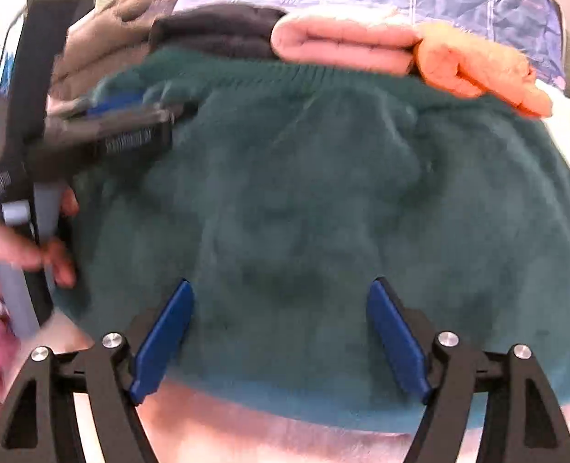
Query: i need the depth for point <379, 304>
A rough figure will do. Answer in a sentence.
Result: It's roughly 106 mm from the lens.
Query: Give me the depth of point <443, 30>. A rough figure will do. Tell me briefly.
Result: Close to 318 mm.
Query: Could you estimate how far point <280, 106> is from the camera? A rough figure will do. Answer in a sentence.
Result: I'd say 171 mm.
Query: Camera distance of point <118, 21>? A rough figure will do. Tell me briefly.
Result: 307 mm.
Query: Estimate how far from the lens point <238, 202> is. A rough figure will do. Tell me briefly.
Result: Around 142 mm.
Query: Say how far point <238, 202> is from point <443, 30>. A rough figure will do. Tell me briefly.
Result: Straight line: 451 mm.
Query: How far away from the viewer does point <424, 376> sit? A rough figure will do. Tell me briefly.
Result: Looks like 66 mm.
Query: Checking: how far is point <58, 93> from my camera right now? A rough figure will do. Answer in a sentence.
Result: Point <58, 93> sits about 365 mm away.
